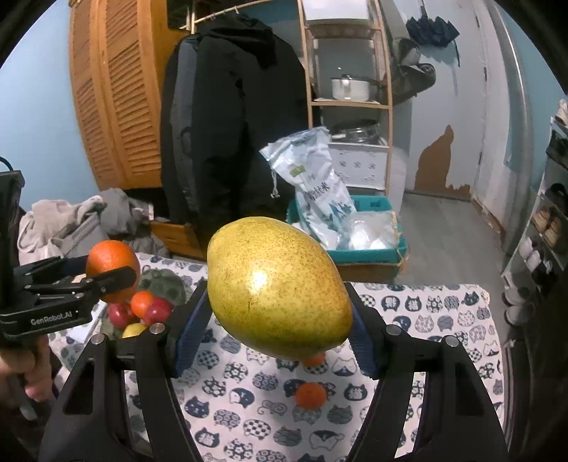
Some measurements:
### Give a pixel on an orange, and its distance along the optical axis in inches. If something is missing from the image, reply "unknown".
column 112, row 261, 6 inches

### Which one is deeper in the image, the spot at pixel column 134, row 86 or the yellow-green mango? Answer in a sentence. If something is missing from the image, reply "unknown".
The spot at pixel column 134, row 86 is the more distant one.

